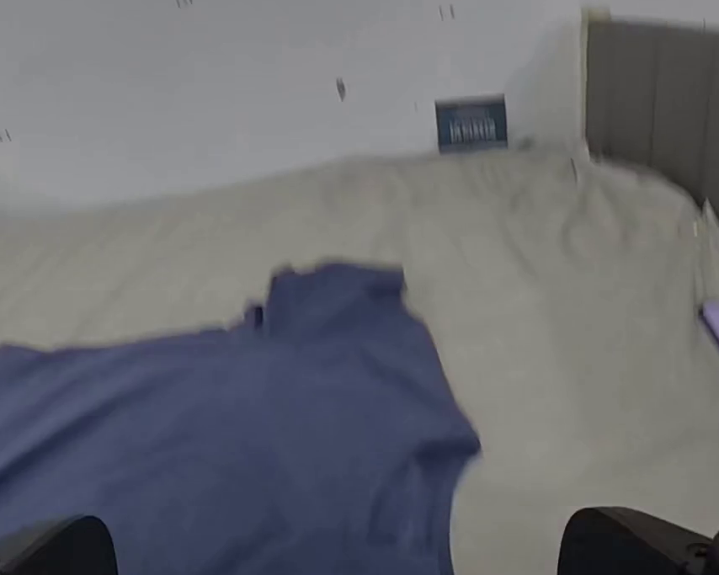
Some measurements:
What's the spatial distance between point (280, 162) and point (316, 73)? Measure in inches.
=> 9.4 in
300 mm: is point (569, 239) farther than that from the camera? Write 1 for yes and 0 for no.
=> 1
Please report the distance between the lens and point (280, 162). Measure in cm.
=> Roughly 116.9 cm.
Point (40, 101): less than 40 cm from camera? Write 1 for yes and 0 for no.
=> 0
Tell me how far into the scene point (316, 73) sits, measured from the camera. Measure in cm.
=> About 106.4 cm from the camera.
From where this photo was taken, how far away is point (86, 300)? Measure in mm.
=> I'd say 663 mm.
